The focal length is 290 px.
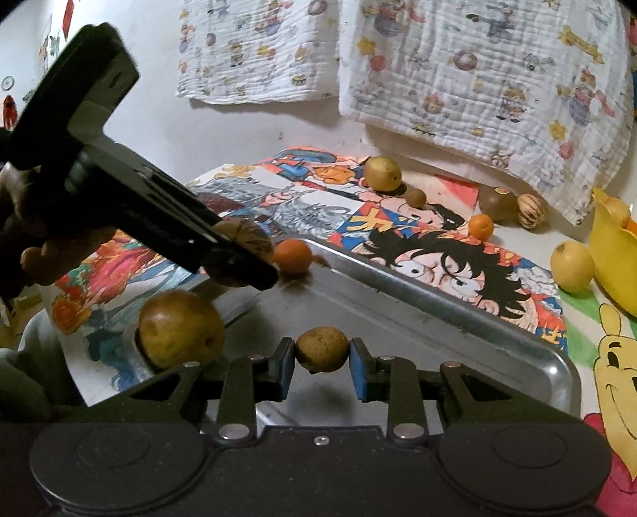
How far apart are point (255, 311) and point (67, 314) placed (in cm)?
18.7

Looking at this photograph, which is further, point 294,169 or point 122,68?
point 294,169

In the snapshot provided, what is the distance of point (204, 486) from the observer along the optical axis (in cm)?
3.9

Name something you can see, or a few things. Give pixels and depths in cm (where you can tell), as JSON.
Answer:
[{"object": "small brownish-yellow round fruit", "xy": [323, 350], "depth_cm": 13.2}, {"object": "yellow bear", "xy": [614, 357]}]

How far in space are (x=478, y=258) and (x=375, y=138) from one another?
27.8 cm

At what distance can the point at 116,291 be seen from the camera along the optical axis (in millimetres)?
241

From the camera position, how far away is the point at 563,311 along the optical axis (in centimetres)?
22.4

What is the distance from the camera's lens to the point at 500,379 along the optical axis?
0.571 feet

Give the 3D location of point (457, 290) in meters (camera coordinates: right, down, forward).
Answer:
(0.124, 0.015, 0.253)

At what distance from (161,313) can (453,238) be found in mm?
309

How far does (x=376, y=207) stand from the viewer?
375 millimetres

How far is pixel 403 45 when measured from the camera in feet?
1.083

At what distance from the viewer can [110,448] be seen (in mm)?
41

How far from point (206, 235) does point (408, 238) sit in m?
0.247

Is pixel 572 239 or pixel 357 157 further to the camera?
pixel 357 157

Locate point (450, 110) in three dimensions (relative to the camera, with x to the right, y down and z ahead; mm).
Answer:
(191, -243, 363)

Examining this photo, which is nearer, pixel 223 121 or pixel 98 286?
pixel 98 286

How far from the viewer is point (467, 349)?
0.652ft
